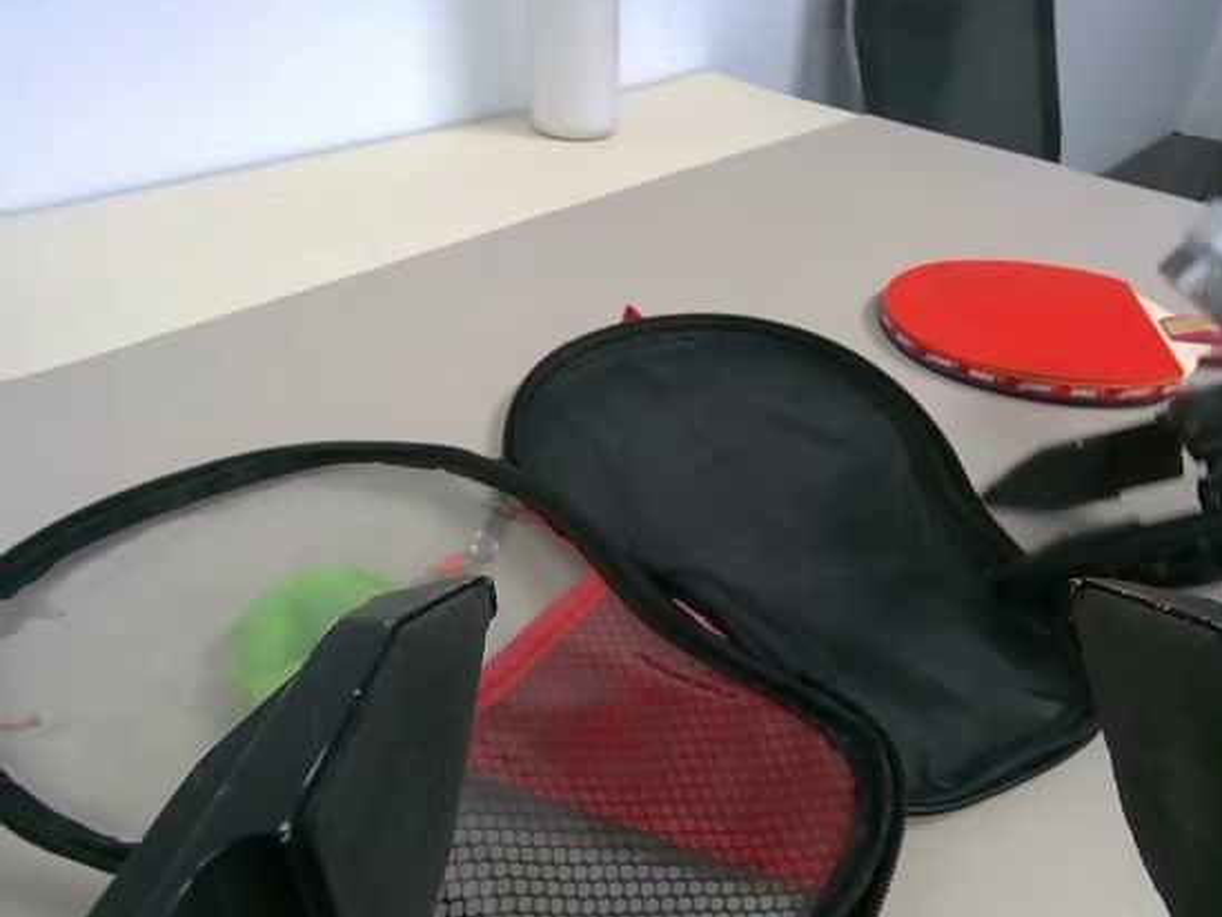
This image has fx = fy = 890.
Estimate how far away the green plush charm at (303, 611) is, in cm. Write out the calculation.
Physical span ≈ 4.9 cm
Opposite edges: (230, 674), (356, 568)
Span in pixels = √((356 - 230)² + (674 - 568)²) = 165 px
Depth = focal length · physical span / span in pixels = 890 · 4.9 / 165 = 26.4 cm
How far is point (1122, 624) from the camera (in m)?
0.091
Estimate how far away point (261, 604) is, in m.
0.271
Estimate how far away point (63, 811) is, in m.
0.223
